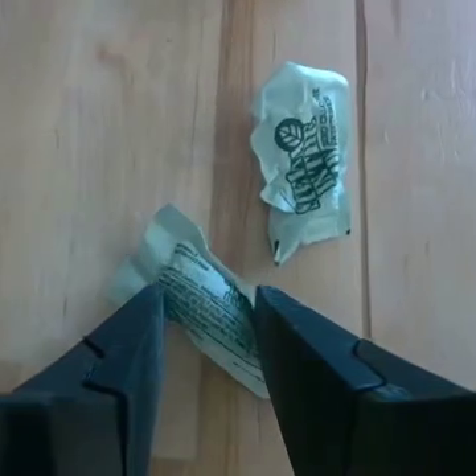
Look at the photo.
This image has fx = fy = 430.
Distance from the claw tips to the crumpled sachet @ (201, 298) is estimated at 0.6cm.
